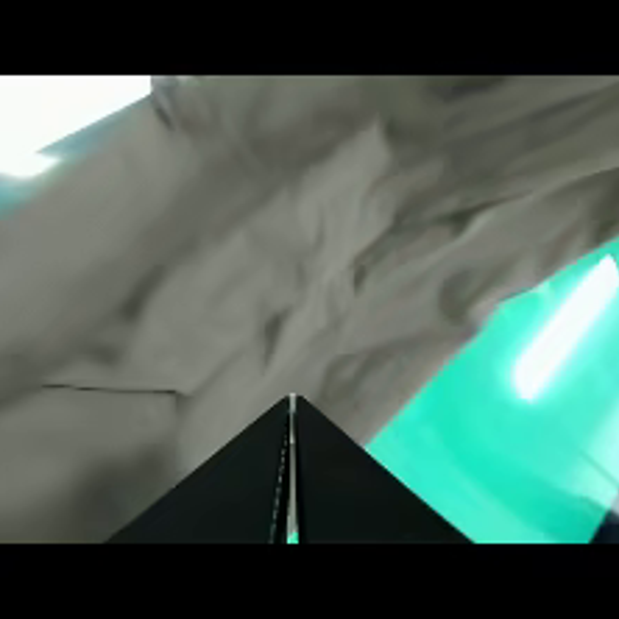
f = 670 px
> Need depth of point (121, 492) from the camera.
Looking through the camera, point (121, 492) is about 262 mm away.
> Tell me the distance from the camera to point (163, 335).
The depth of point (163, 335) is 273 mm.
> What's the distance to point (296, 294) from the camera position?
The image puts point (296, 294) at a depth of 308 mm.
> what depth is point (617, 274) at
The range from the camera to point (617, 274) is 489 mm.
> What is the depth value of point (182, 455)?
Point (182, 455) is at a depth of 279 mm.
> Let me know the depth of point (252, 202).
Relative to the camera, point (252, 202) sits at a depth of 295 mm.
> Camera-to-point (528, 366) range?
Along the camera's viewing axis, point (528, 366) is 426 mm out.
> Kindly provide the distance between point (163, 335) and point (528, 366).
The 3D distance between point (163, 335) and point (528, 366) comes to 251 mm.
